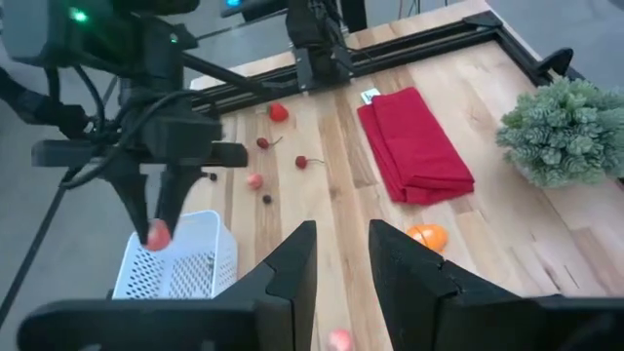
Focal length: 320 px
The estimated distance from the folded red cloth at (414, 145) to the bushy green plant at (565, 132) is 21.7cm.
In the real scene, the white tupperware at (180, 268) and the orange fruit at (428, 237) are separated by 39.2cm, point to point.
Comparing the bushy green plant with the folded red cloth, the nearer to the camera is the bushy green plant.
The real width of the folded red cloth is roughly 12.9cm.
